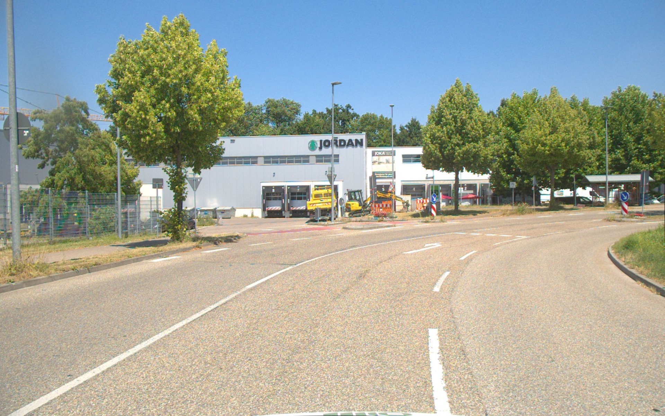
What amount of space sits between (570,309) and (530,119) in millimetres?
40980

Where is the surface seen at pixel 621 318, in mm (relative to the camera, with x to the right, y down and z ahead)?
(3782, 1445, 7455)

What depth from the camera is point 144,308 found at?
8.22 metres

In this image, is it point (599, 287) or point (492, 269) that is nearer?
point (599, 287)

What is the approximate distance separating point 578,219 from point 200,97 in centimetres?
2594

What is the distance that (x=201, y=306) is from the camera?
8.24 m

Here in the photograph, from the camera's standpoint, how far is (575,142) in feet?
140

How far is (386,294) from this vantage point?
9.36m

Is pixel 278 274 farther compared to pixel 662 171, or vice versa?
pixel 662 171

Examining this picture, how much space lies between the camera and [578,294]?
30.6 feet

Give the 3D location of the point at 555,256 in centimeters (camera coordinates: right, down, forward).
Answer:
(617, 140, 1588)

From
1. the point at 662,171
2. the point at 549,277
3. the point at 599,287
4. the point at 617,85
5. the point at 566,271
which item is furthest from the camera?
the point at 617,85

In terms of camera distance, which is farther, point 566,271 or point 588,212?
point 588,212

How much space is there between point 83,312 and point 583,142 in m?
42.7

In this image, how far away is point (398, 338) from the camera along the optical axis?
6.45 m

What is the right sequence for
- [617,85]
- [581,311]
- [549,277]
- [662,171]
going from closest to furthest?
[581,311] → [549,277] → [662,171] → [617,85]

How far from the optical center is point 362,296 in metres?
9.19

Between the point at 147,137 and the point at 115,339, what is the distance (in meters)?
11.8

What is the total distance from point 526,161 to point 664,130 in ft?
32.8

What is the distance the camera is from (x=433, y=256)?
1604 centimetres

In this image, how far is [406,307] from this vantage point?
8232 millimetres

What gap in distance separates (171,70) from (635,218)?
28905 millimetres

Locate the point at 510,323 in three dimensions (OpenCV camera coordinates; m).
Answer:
(2.21, 1.45, 7.16)
